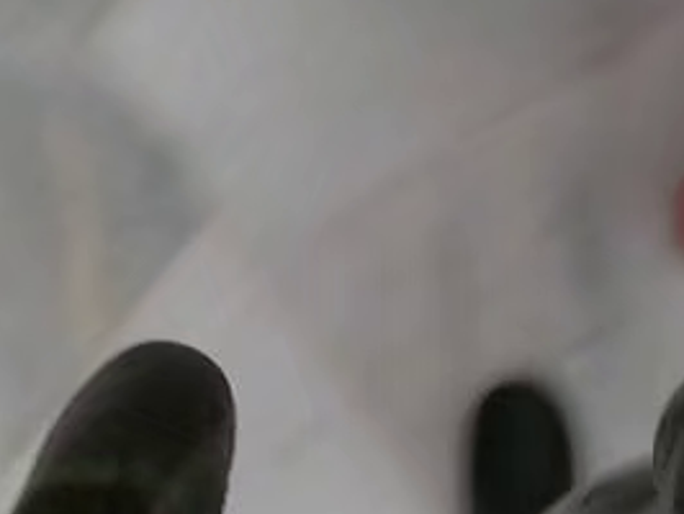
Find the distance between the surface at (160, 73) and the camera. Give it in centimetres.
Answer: 66.3 cm
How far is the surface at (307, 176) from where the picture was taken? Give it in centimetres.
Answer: 65.3 cm
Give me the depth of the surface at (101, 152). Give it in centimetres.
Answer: 66.3 cm
